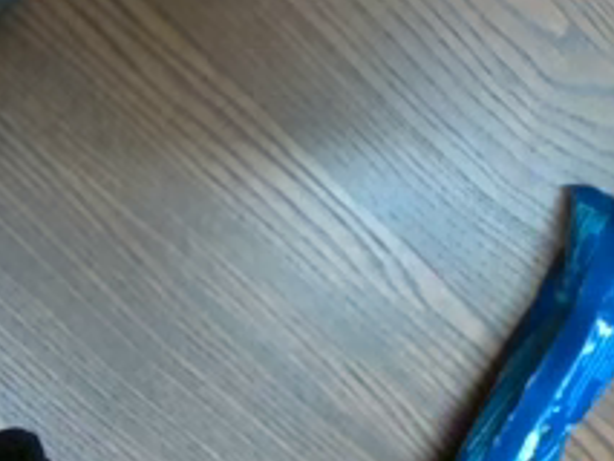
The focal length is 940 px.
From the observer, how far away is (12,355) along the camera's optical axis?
1.370 feet

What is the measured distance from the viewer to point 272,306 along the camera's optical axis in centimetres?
41.8

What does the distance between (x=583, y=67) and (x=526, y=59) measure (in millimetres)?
27

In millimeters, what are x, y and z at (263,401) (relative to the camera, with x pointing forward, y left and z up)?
(425, 16, -73)

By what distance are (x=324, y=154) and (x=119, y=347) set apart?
115 mm

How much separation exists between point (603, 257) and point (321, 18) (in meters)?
0.158

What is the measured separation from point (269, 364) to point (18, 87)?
0.150m

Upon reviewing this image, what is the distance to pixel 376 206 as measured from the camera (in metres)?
0.412

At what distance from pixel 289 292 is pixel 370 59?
10.5 centimetres

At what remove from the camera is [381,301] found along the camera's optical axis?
1.373ft

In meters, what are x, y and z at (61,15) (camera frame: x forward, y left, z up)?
(0.394, 0.093, 0.085)

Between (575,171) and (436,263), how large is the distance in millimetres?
75

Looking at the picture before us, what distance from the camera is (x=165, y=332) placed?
0.418m

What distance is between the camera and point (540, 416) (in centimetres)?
38.7

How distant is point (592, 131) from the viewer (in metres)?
0.409

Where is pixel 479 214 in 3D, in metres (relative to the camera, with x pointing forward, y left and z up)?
(0.414, -0.077, 0.007)

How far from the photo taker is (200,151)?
0.405m

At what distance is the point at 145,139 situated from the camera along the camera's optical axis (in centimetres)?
40.4
